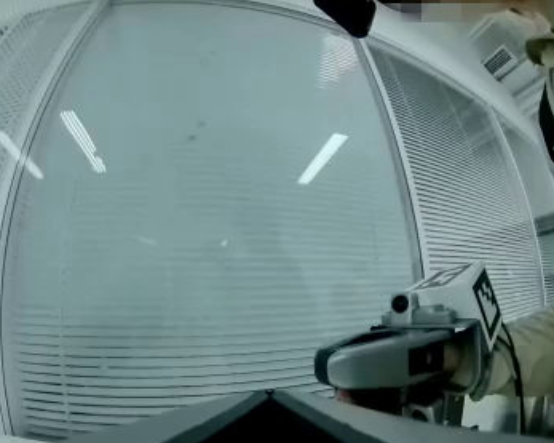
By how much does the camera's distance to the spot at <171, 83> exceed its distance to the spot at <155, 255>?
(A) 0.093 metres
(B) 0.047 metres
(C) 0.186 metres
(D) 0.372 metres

C

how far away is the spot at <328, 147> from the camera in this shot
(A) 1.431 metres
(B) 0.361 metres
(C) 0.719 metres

C

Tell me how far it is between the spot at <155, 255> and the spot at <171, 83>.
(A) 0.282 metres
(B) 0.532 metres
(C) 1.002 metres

B

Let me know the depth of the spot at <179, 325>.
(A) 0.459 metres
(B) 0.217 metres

A

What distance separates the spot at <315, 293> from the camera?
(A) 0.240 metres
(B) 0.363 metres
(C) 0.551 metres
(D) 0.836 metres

C

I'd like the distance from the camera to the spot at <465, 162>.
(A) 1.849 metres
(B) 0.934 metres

B

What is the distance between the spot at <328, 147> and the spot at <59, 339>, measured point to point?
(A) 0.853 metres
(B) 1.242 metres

A

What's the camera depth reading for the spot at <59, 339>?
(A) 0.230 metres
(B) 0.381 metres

B

